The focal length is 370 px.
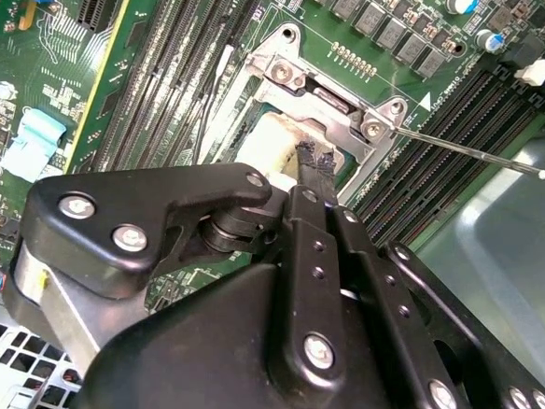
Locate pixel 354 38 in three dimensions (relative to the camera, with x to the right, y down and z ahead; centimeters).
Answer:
(3.3, -6.6, 14.5)

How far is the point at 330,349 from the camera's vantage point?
6.4cm

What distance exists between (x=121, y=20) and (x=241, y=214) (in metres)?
0.072

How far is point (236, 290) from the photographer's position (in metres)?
0.076

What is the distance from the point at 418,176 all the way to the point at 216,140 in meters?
0.096

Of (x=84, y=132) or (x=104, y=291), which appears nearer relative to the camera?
(x=104, y=291)

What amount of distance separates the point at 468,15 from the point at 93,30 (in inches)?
5.63

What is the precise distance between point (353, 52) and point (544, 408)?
0.422 ft

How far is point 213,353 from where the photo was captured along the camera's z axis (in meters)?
0.061

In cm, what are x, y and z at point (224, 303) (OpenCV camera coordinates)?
(-0.9, 1.9, 7.2)

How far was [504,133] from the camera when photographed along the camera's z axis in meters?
0.160

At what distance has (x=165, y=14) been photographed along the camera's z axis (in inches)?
5.51

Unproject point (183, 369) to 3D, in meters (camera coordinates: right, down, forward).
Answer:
(-0.013, 0.025, 0.056)

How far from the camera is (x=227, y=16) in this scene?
141 millimetres

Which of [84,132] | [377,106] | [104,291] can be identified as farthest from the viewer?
[377,106]

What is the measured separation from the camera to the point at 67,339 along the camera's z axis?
0.068 metres

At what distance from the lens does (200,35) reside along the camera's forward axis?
0.144 metres

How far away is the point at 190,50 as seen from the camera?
14.7 cm

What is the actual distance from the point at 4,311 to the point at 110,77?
211mm

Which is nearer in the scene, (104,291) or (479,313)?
(104,291)

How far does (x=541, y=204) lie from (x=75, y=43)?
0.205 m

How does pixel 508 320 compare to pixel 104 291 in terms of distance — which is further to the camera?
pixel 508 320

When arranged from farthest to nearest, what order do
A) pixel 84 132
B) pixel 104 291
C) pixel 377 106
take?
pixel 377 106 > pixel 84 132 > pixel 104 291
